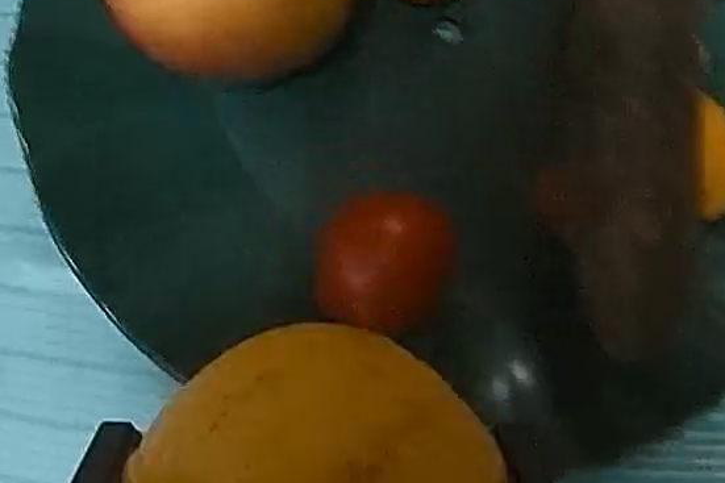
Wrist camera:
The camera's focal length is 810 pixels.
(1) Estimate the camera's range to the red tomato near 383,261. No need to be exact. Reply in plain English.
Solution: Roughly 7 in from the viewpoint.
